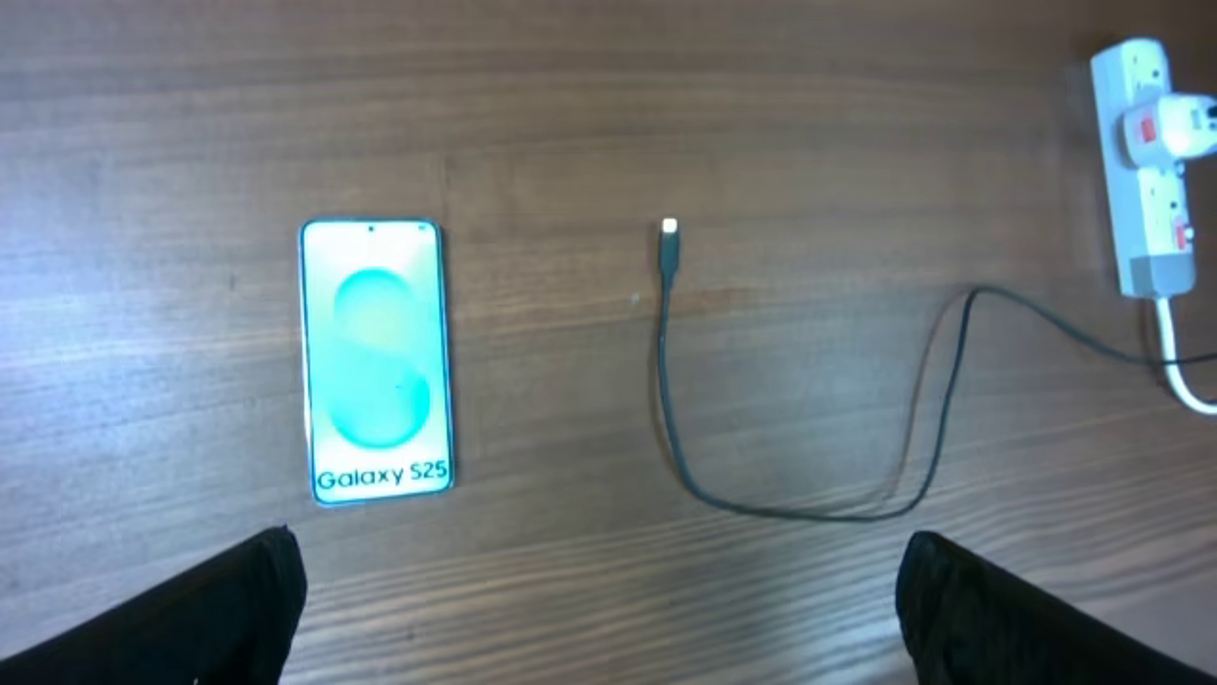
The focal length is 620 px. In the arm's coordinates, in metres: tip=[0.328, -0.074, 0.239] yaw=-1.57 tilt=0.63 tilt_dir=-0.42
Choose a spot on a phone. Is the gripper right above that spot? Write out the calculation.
Phone: pixel (375, 360)
Where the gripper would land: (475, 454)
Offset right in the picture: about -0.053 m
Offset up in the picture: about 0.050 m
Picture right, in the arm's axes = (cos(yaw), sin(yaw)) = (cos(-1.57), sin(-1.57)) = (0.001, -1.000)
Picture up, in the arm's axes = (-sin(yaw), cos(yaw)) = (1.000, 0.001)
Move = offset right * picture right + offset up * picture up = -0.053 * (0.001, -1.000) + 0.050 * (1.000, 0.001) = (0.050, 0.053) m
Target = tip + move = (0.328, -0.074) + (0.050, 0.053) = (0.378, -0.021) m
Distance to move = sqrt(0.050^2 + 0.053^2) = 0.073 m
Lined up (within 0.02 m)? 0.073 >= 0.02, so no
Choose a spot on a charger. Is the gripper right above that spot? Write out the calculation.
Charger: pixel (666, 324)
Where the gripper would land: (475, 454)
Offset right in the picture: about 0.112 m
Offset up in the picture: about 0.078 m
Picture right, in the arm's axes = (cos(yaw), sin(yaw)) = (cos(-1.57), sin(-1.57)) = (0.001, -1.000)
Picture up, in the arm's axes = (-sin(yaw), cos(yaw)) = (1.000, 0.001)
Move = offset right * picture right + offset up * picture up = 0.112 * (0.001, -1.000) + 0.078 * (1.000, 0.001) = (0.078, -0.112) m
Target = tip + move = (0.328, -0.074) + (0.078, -0.112) = (0.406, -0.186) m
Distance to move = sqrt(0.078^2 + (-0.112)^2) = 0.136 m
Lined up (within 0.02 m)? 0.136 >= 0.02, so no
